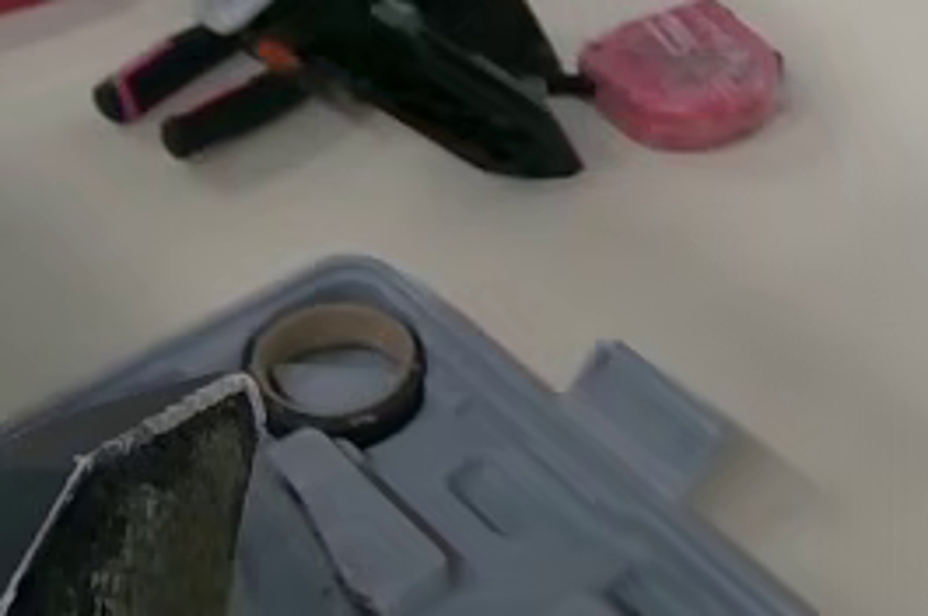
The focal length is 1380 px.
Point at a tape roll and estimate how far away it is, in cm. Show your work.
Location: (327, 327)
Edge pixels: (246, 351), (422, 386)
Apparent span = √((422 - 246)² + (386 - 351)²) = 179 px
Actual span ≈ 4.4 cm
Depth = focal length · actual span / apparent span = 1380 · 4.4 / 179 = 33.9 cm
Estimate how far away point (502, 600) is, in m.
0.290
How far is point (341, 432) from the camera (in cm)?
32.2
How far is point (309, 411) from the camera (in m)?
0.325
